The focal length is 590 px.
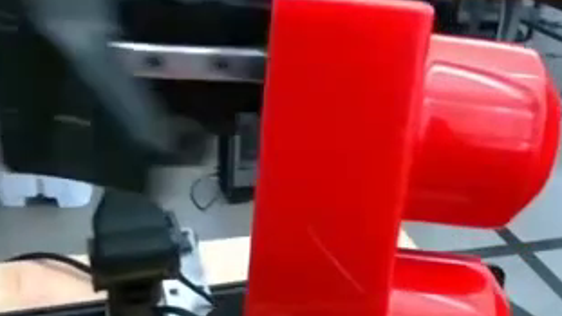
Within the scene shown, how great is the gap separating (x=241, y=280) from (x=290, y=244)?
64.4cm

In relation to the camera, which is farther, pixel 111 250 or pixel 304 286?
pixel 111 250

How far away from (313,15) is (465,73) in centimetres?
2.5

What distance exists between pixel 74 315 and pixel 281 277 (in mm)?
608

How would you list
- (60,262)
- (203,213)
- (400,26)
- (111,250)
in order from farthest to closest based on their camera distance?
(203,213), (60,262), (111,250), (400,26)

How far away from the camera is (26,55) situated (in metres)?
0.151

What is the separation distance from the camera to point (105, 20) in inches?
5.89

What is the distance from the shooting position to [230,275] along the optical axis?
727 mm

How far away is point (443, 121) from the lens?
0.080 meters

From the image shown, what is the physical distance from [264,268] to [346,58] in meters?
0.028

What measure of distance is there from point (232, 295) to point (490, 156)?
2.007ft

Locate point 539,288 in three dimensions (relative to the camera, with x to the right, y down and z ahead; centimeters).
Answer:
(97.0, 48.6, 210.2)

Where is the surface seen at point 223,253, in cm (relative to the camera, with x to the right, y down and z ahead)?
(-7.6, 12.7, 76.8)

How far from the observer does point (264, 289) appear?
0.076 metres

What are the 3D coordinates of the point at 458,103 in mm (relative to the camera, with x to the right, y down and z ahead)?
(25, -7, 81)

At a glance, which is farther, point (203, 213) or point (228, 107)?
point (203, 213)

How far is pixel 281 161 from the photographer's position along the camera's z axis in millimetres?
74

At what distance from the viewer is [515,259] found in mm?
2258

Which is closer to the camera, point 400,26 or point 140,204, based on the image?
point 400,26

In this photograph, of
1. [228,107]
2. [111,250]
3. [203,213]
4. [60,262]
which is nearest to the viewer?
[228,107]

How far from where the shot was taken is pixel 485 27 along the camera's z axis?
4.267 meters

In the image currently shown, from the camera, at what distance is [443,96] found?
3.18 inches
